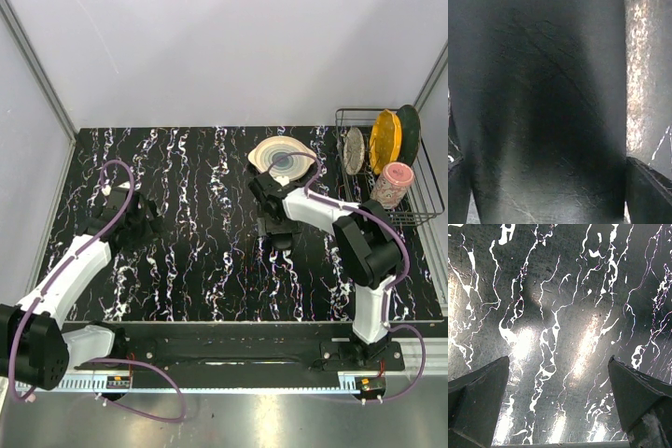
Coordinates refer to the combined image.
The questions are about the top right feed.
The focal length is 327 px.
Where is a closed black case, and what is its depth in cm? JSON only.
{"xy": [531, 71], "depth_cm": 11.6}
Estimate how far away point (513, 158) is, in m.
0.126
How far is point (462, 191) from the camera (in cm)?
13.2
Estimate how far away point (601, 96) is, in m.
0.127
